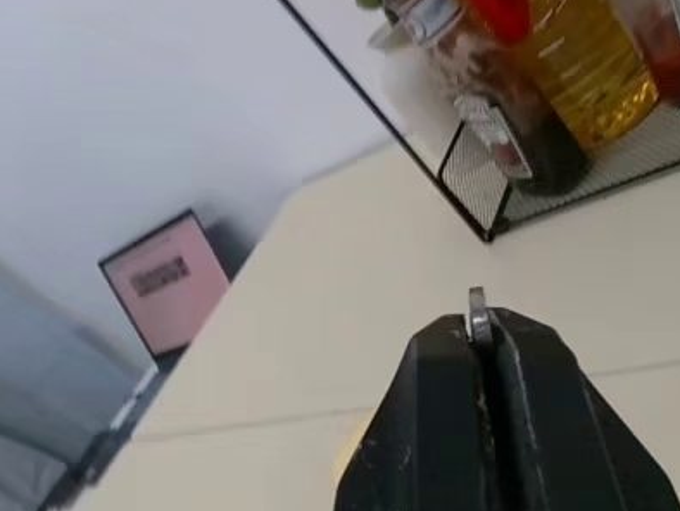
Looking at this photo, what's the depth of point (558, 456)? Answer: 6.3 cm
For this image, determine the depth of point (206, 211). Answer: 106.0 cm
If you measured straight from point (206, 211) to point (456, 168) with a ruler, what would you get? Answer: 56.8 cm
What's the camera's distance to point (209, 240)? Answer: 111.0 cm
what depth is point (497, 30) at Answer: 42.9 cm
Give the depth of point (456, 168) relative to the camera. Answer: 57.9 cm
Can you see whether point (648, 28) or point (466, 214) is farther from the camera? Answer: point (466, 214)
